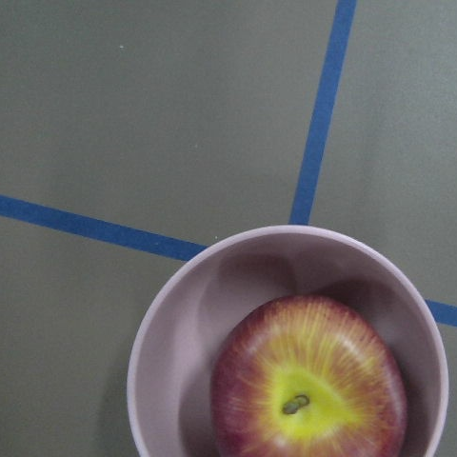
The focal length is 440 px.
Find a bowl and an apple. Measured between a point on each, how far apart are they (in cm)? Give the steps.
Bowl: at (174, 296), depth ≈ 18.0 cm
Apple: at (307, 382), depth ≈ 17.1 cm
Gap in the image plane ≈ 6.2 cm
Depth gap = 18.0 - 17.1 = 0.9 cm
Distance = sqrt(gap in the image plane^2 + depth gap^2) = sqrt(6.2^2 + 0.9^2) = 6.3 cm
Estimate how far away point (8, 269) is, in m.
0.221
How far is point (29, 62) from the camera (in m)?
0.230
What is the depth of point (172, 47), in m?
0.232
